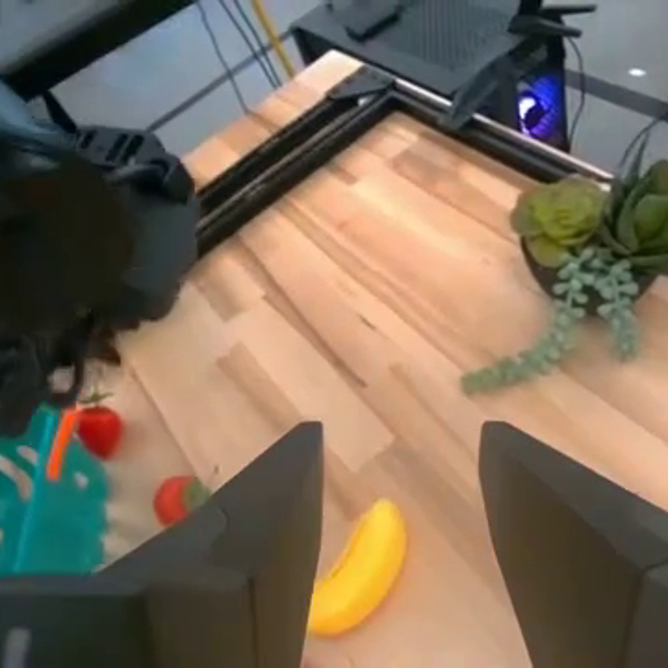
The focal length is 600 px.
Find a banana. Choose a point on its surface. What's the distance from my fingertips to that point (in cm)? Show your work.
Where the fingertips would meet: pixel (411, 439), depth ≈ 10.9 cm
Banana: pixel (351, 590), depth ≈ 35.5 cm
Ahead = object depth - fingertip depth = 35.5 - 10.9 = 24.6 cm
Right of the fingertips ≈ -1.2 cm
Down from the fingertips ≈ 13.2 cm
Distance = √(ahead² + right² + down²) = √(24.6² + (-1.2)² + 13.2²) = 27.9 cm
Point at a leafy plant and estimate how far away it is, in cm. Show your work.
Position in the image: (557, 210)
Edge pixels: (526, 243), (594, 183)
Apparent size = √((594 - 526)² + (243 - 183)²) = 91 px
Actual size ≈ 6.0 cm
Distance from the camera = focal length · actual size / apparent size = 600 · 6.0 / 91 = 39.6 cm
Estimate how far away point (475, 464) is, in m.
0.408
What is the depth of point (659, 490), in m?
0.363
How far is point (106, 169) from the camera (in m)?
0.312
